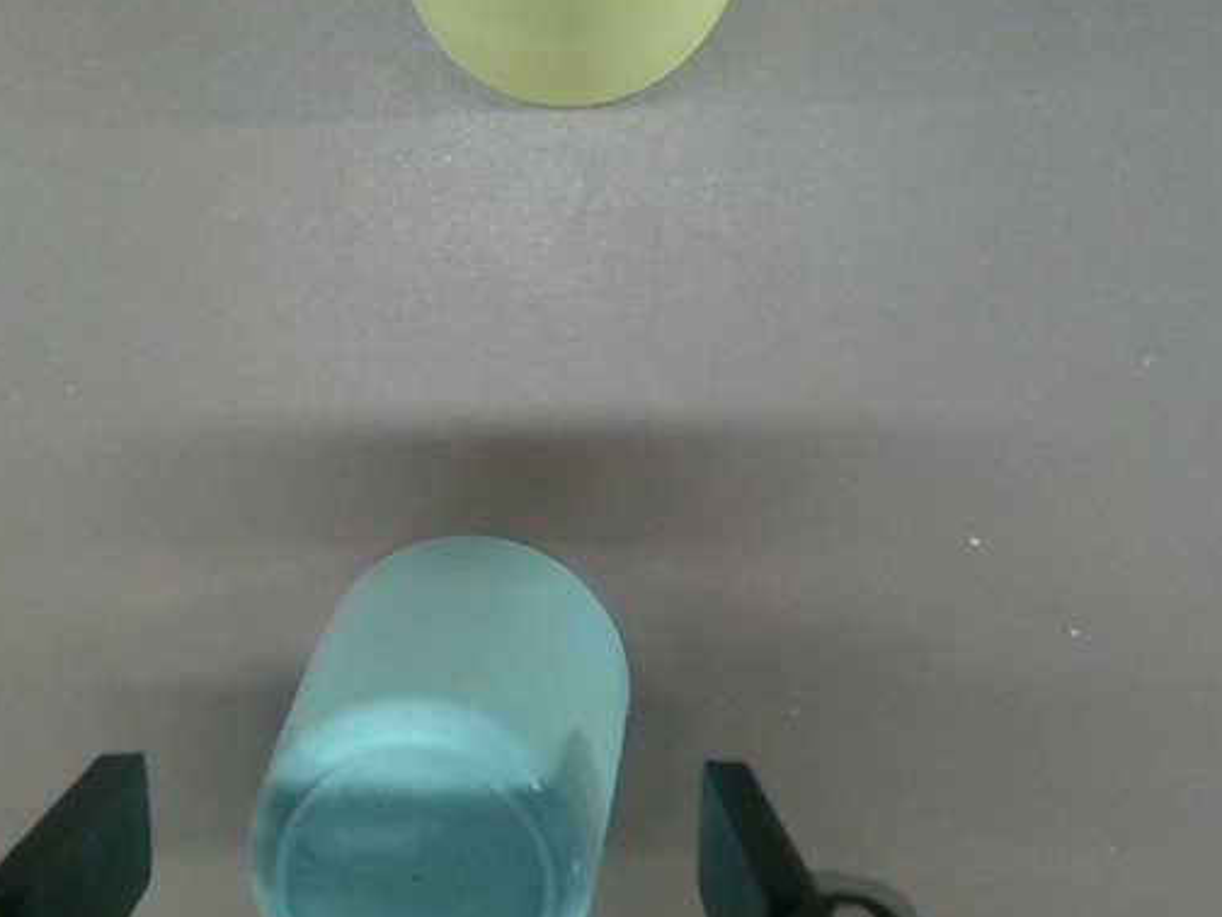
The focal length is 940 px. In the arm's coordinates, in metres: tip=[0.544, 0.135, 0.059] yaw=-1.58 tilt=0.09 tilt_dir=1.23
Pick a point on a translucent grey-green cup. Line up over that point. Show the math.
Translucent grey-green cup: pixel (442, 796)
Where the gripper would land: (434, 784)
Gap right in the picture ≈ 0.004 m
Gap up in the picture ≈ 0.008 m
Picture right, in the arm's axes = (cos(yaw), sin(yaw)) = (cos(-1.58), sin(-1.58)) = (-0.009, -1.000)
Picture up, in the arm's axes = (-sin(yaw), cos(yaw)) = (1.000, -0.009)
Move = gap right × picture right + gap up × picture up = 0.004 × (-0.009, -1.000) + 0.008 × (1.000, -0.009) = (0.008, -0.004) m
Target = tip + move = (0.544, 0.135) + (0.008, -0.004) = (0.552, 0.131) m
Distance to move = √(0.008² + (-0.004)²) = 0.009 m
Lined up before moving (within 0.02 m)? 0.009 < 0.02, so yes
